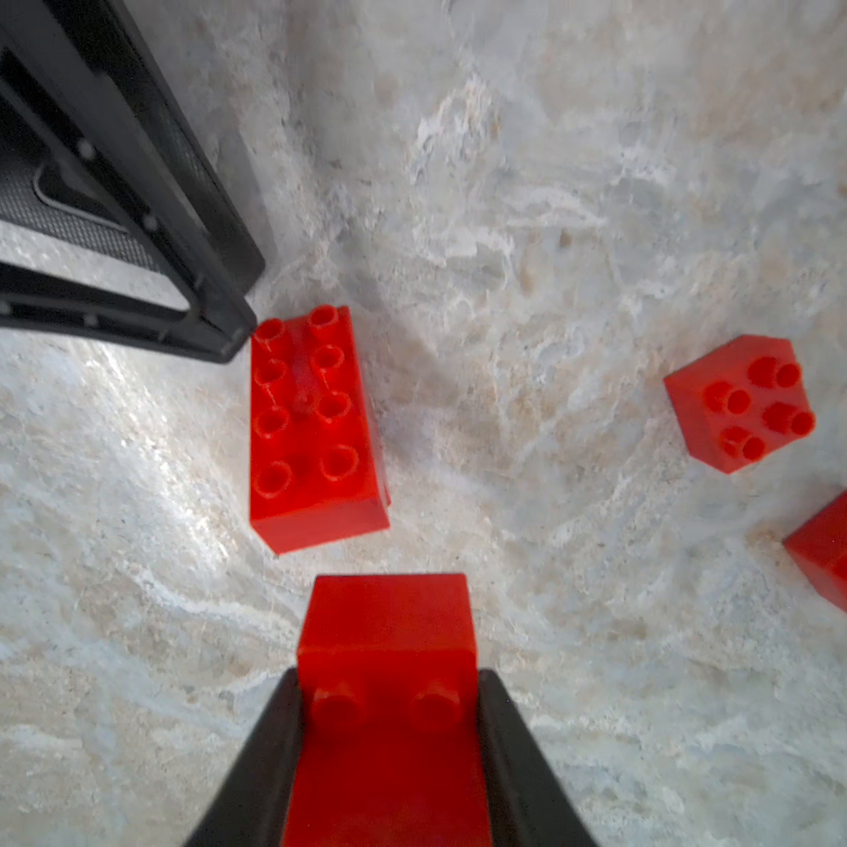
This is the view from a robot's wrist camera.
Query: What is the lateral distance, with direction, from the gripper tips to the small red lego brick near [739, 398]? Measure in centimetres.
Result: With respect to the gripper tips, the lateral displacement of the small red lego brick near [739, 398] is 10.6 cm to the right.
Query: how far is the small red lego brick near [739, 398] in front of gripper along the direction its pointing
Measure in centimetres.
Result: Looking down the gripper's axis, the fingertips are behind the small red lego brick near [739, 398] by 7.6 cm.
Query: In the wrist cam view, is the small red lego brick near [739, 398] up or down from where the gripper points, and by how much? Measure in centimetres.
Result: The vertical component of the small red lego brick near [739, 398]'s offset from the gripper axis, in the wrist image, is 2.8 cm up.
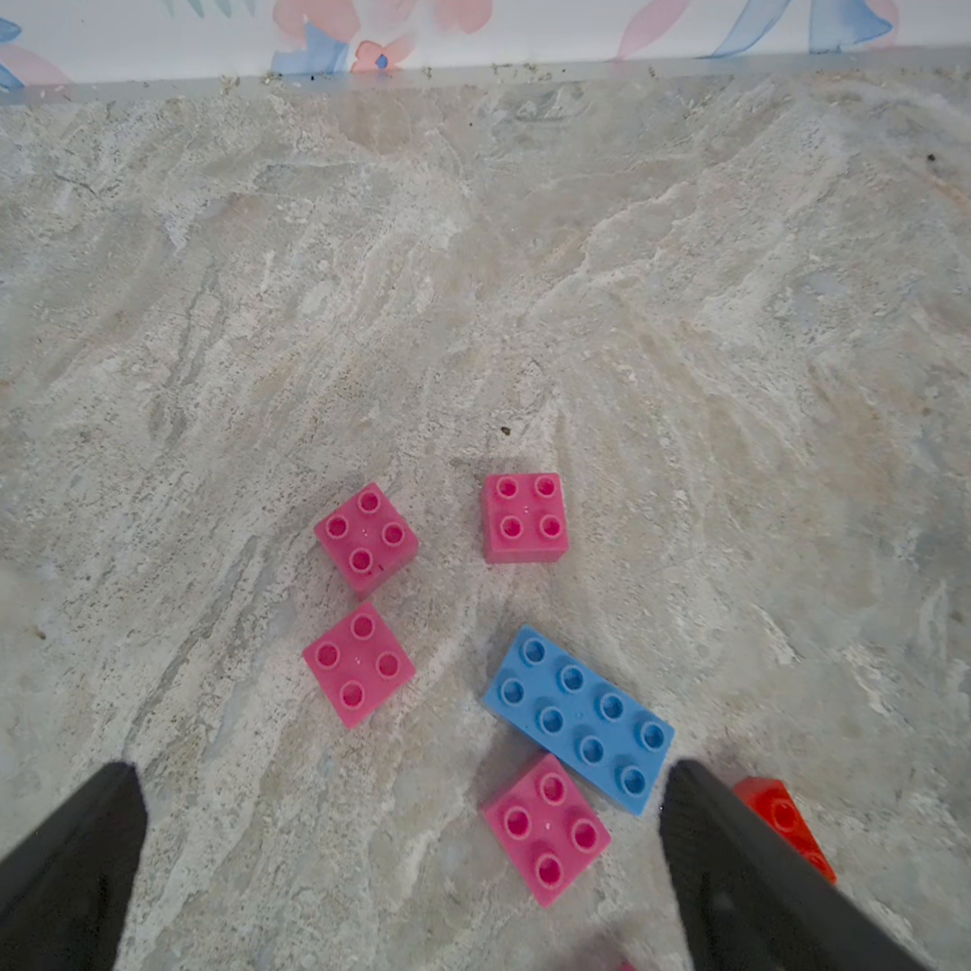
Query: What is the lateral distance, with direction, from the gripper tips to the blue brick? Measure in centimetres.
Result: With respect to the gripper tips, the lateral displacement of the blue brick is 5.2 cm to the right.
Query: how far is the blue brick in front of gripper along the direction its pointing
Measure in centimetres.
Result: Looking down the gripper's axis, the fingertips are behind the blue brick by 9.8 cm.
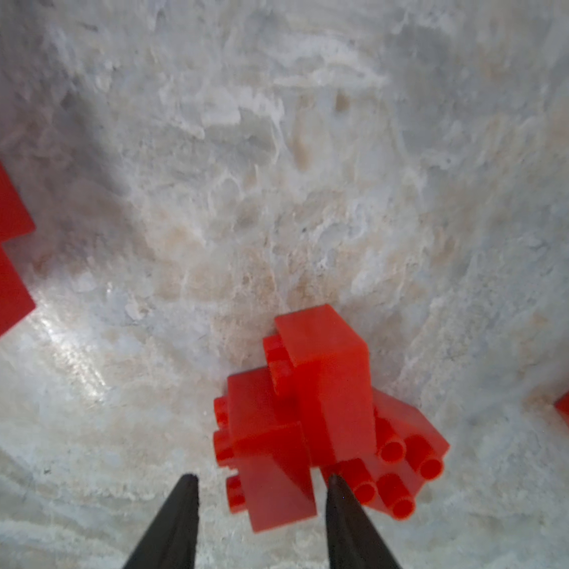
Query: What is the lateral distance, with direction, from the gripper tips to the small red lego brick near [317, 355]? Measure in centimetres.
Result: With respect to the gripper tips, the lateral displacement of the small red lego brick near [317, 355] is 1.1 cm to the right.
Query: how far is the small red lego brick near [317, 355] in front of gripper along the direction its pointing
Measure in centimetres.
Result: Looking down the gripper's axis, the fingertips are behind the small red lego brick near [317, 355] by 0.7 cm.
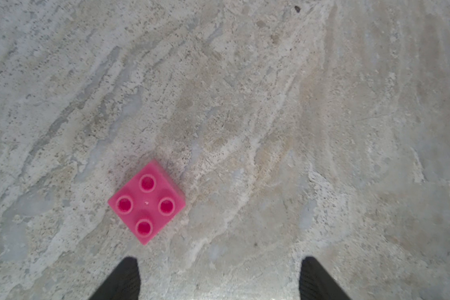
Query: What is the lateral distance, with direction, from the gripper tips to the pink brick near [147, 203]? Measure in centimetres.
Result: With respect to the gripper tips, the lateral displacement of the pink brick near [147, 203] is 4.2 cm to the left.
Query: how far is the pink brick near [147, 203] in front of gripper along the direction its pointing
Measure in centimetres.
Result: Looking down the gripper's axis, the fingertips are behind the pink brick near [147, 203] by 5.3 cm.
